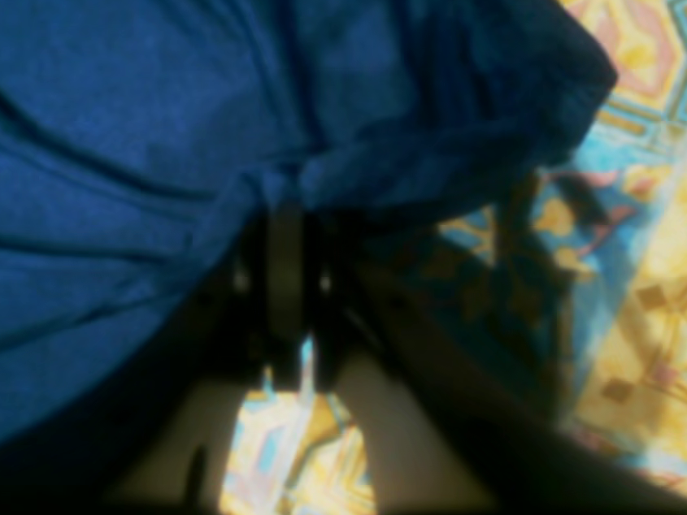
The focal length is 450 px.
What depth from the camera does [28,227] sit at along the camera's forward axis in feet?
0.534

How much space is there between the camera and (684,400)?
16.8cm

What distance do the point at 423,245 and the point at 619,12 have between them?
3.99 inches

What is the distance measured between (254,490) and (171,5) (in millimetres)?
189

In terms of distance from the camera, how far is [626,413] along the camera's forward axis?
17.0 cm

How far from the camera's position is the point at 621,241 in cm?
16.5

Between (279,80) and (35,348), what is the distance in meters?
0.142

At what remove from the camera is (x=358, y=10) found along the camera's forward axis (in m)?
0.149

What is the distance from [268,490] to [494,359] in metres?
0.105

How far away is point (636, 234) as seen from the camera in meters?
0.165

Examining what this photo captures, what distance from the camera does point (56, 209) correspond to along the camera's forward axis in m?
0.161

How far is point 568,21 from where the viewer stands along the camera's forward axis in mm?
154

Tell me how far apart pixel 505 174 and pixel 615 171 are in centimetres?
4.2

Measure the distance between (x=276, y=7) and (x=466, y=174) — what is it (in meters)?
0.083

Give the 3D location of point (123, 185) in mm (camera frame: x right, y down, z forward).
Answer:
(-82, -27, 158)

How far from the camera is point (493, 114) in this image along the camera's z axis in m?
0.149

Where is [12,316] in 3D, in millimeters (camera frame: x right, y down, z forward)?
(-134, 24, 167)

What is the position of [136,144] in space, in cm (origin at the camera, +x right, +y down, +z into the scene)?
(-7.6, -4.1, 15.7)
